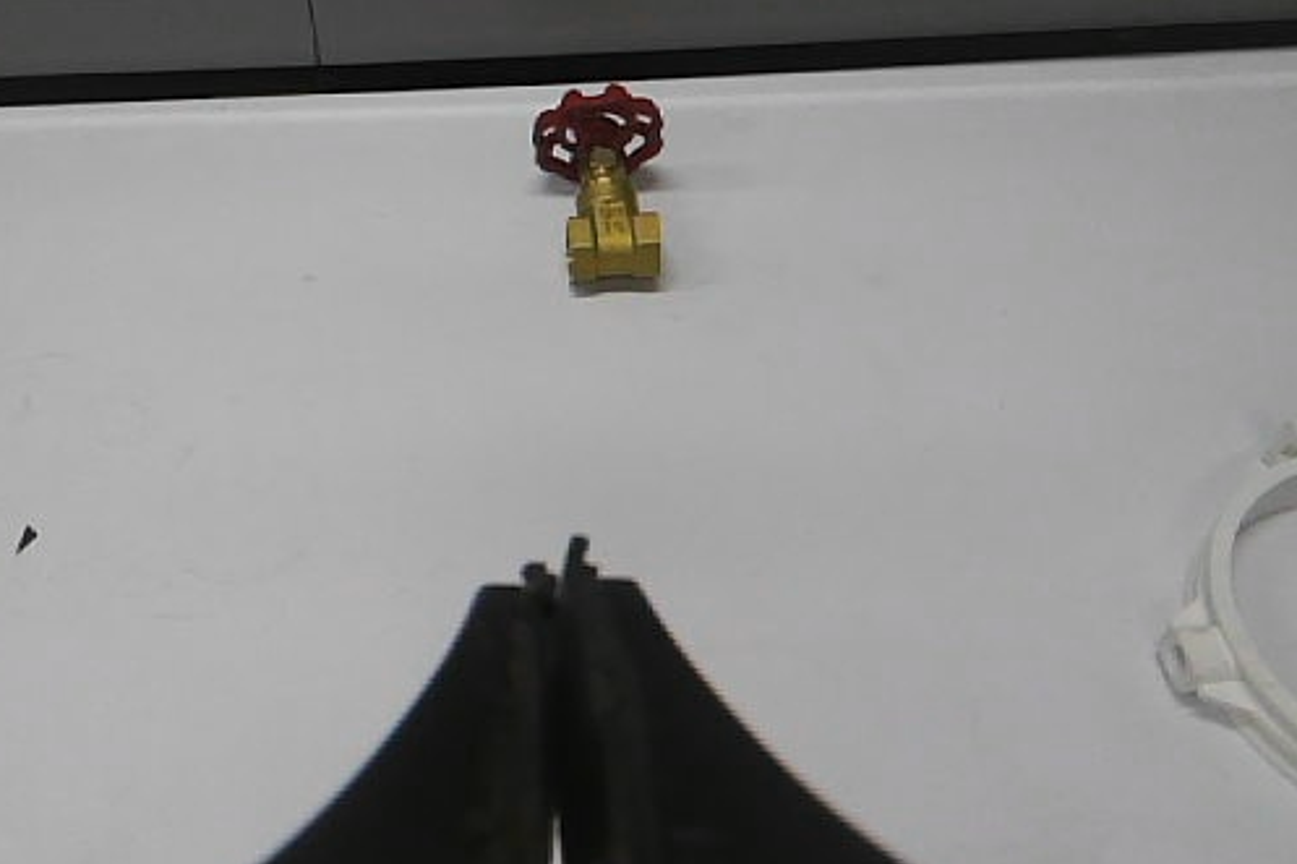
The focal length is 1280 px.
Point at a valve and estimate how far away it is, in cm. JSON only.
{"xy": [591, 142], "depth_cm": 49.1}
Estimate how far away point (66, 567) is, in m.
0.395
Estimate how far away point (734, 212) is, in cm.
50.6
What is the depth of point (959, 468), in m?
0.420
